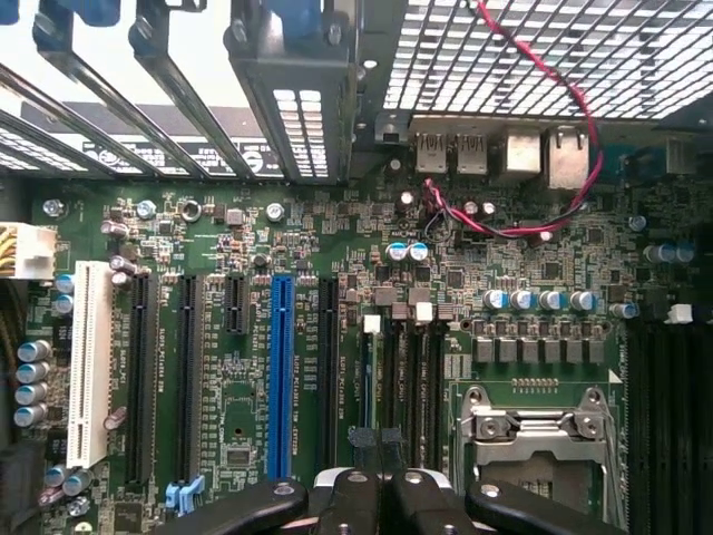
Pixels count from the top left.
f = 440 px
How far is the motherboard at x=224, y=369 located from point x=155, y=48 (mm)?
About 140 mm.

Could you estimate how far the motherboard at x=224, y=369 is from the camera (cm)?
About 19.8 cm.

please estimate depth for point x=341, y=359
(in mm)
About 200 mm.

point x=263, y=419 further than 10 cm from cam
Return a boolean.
True

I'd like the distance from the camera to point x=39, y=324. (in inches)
About 7.7 in.

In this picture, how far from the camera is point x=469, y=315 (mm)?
About 203 mm.

